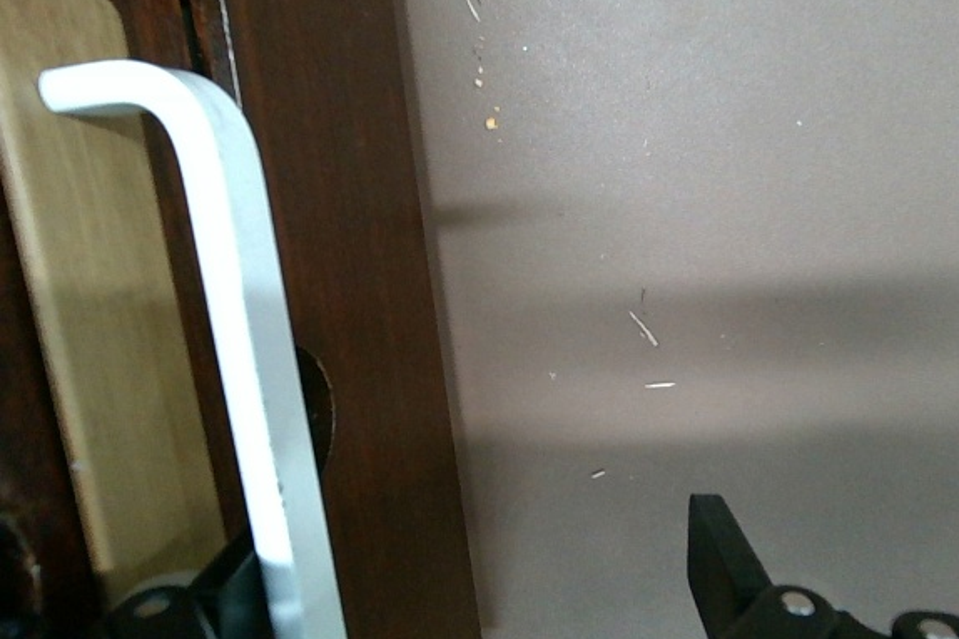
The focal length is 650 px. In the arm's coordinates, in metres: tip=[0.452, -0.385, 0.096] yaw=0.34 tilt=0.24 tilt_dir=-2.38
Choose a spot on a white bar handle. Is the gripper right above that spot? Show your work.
White bar handle: at (236, 360)
Where the gripper would land: (571, 369)
Error right in the image: about -0.031 m
Error up in the image: about 0.056 m
Image right, in the arm's axes = (cos(yaw), sin(yaw)) = (cos(0.34), sin(0.34)) = (0.943, 0.333)
Image up, in the arm's axes = (-sin(yaw), cos(yaw)) = (-0.333, 0.943)
Move = error right * image right + error up * image up = -0.031 * (0.943, 0.333) + 0.056 * (-0.333, 0.943) = (-0.048, 0.042) m
New position = tip + move = (0.452, -0.385) + (-0.048, 0.042) = (0.404, -0.343) m
Distance to move = sqrt((-0.048)^2 + 0.042^2) = 0.064 m
Lined up (within 0.02 m)? 0.064 >= 0.02, so no
